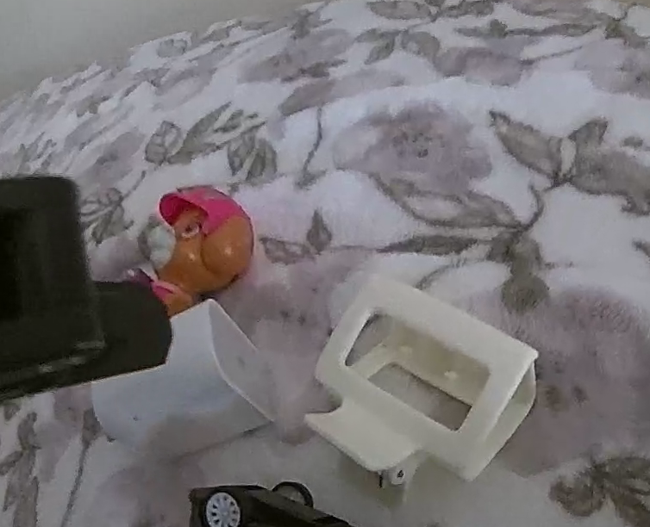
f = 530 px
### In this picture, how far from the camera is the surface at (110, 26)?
Around 0.513 meters.

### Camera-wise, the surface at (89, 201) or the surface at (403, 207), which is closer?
The nearer one is the surface at (403, 207).

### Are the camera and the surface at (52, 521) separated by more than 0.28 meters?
no

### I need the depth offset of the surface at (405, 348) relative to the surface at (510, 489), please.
By about 0.030 meters.

